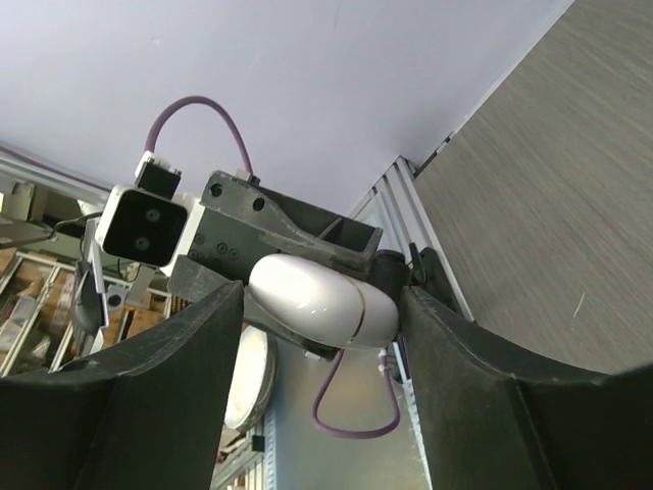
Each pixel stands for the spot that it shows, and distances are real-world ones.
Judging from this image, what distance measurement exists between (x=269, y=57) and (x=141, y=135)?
0.773 ft

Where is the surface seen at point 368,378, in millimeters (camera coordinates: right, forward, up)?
(57, 554, -186)

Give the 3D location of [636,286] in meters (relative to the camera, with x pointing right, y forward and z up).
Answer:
(0.246, 0.316, -0.033)

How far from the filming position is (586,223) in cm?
36.7

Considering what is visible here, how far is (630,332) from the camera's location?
1.012 ft

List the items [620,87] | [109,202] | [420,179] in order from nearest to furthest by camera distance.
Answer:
[109,202] → [620,87] → [420,179]

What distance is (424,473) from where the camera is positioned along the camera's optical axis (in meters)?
0.425

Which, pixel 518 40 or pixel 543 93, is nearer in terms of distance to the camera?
pixel 543 93

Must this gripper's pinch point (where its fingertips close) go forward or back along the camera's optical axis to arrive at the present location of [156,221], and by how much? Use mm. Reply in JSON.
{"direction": "forward", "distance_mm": 86}

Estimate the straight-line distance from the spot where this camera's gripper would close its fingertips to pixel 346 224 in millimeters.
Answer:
67

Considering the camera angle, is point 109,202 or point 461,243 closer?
point 109,202

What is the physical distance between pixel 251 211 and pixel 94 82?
0.497 m

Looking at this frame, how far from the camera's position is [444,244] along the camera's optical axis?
0.519m

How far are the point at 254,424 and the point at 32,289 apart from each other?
358.3cm

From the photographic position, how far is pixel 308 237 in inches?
6.44

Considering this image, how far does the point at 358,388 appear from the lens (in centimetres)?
56.7

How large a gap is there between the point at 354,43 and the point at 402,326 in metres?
0.503

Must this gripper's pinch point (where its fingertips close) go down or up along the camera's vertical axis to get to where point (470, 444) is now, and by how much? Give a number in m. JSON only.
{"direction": "down", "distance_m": 0.021}

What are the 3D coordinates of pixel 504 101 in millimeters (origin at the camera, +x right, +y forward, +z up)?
(227, 511, 184)

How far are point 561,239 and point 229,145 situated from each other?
48.8 cm

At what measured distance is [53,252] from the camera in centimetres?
368.2

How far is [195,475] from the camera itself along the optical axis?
0.098m

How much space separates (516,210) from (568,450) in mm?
430

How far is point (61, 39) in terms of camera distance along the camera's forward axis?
1.671 feet

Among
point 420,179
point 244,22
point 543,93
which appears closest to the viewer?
point 543,93

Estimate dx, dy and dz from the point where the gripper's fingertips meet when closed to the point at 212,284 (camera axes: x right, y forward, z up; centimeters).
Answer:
(-5.8, 6.0, -0.3)

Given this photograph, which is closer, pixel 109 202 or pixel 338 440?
pixel 109 202
